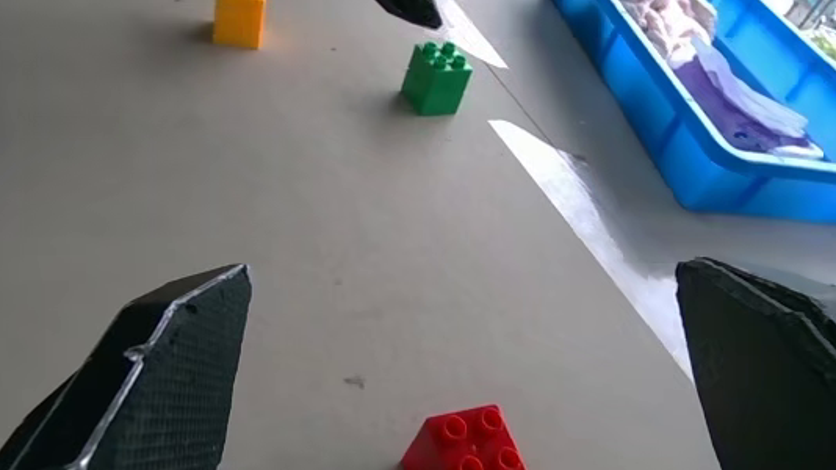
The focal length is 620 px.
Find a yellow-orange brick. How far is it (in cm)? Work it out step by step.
Pixel: (240, 5)
Edges: (215, 6), (263, 10)
Apparent span = √((263 - 215)² + (10 - 6)²) = 48 px
Actual span ≈ 3.0 cm
Distance from the camera = focal length · actual span / apparent span = 620 · 3.0 / 48 = 38.8 cm
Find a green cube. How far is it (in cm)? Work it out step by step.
Pixel: (439, 75)
Edges: (424, 114), (448, 43)
Apparent span = √((448 - 424)² + (114 - 43)²) = 75 px
Actual span ≈ 4.8 cm
Distance from the camera = focal length · actual span / apparent span = 620 · 4.8 / 75 = 39.7 cm
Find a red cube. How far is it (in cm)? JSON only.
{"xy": [462, 464], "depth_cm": 20.7}
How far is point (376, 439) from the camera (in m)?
0.248
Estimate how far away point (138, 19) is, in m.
0.397
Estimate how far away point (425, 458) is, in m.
0.222
